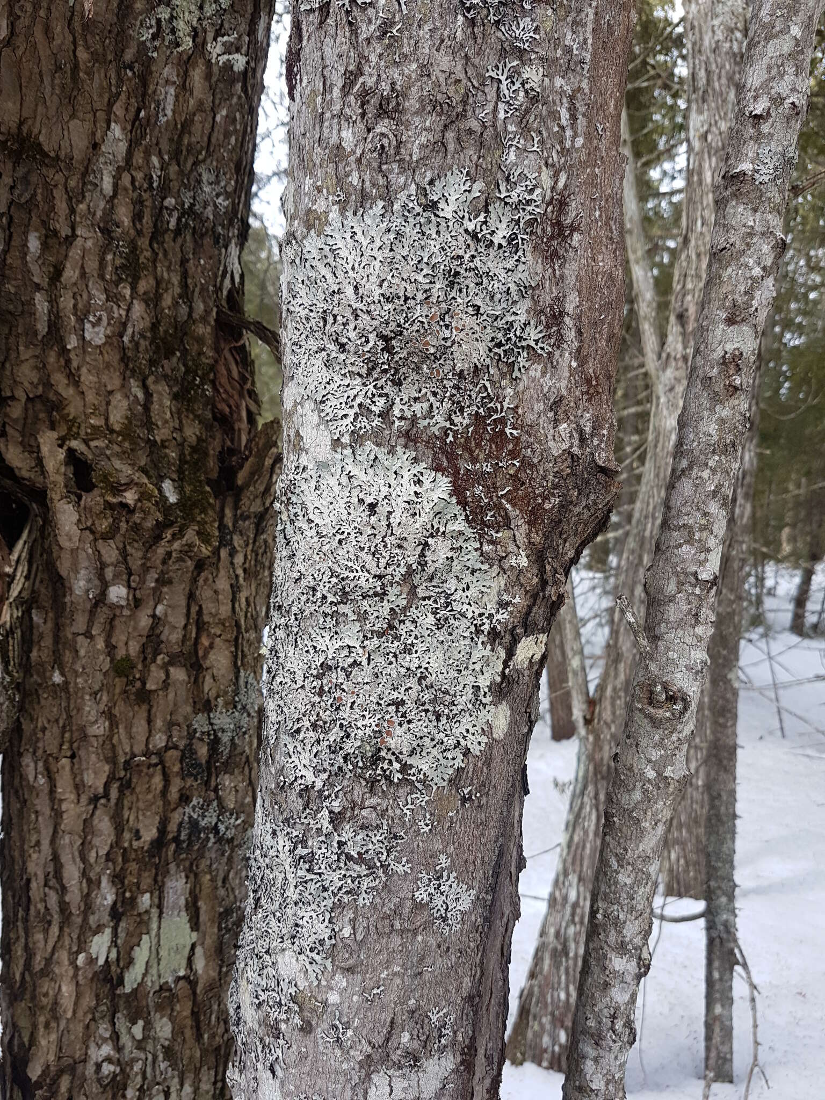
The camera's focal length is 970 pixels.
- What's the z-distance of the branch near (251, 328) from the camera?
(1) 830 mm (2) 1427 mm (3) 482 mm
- 1
